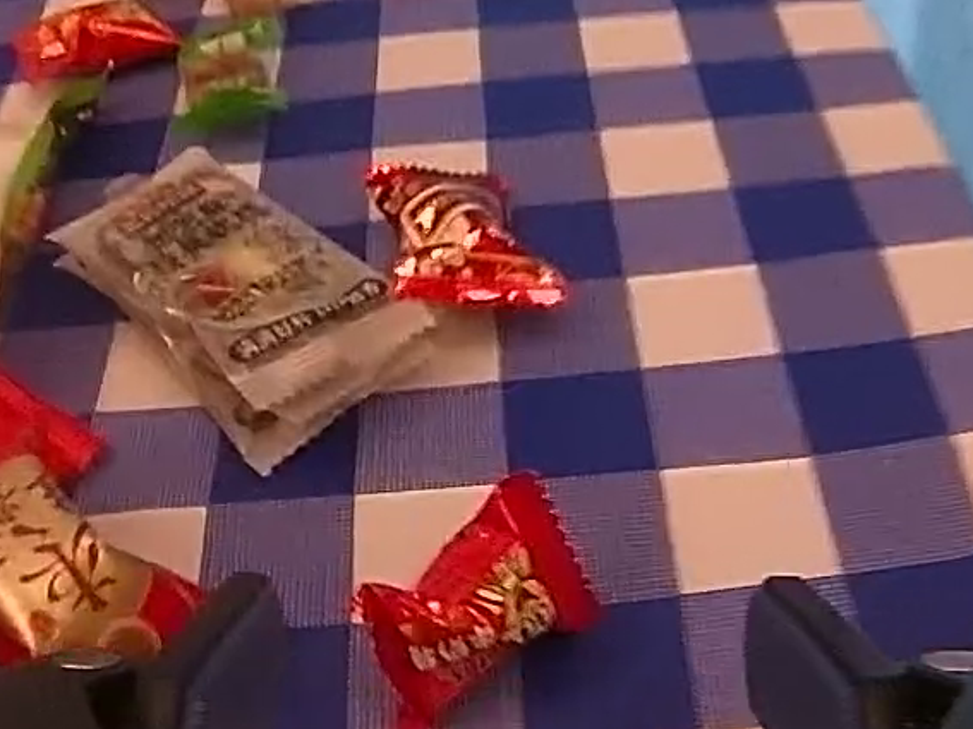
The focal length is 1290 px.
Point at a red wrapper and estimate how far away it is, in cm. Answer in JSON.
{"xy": [510, 582], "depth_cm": 19.7}
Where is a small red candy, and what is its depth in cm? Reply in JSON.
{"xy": [108, 33], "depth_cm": 34.7}
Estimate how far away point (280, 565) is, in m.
0.23
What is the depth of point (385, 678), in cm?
20.7
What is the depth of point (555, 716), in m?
0.20
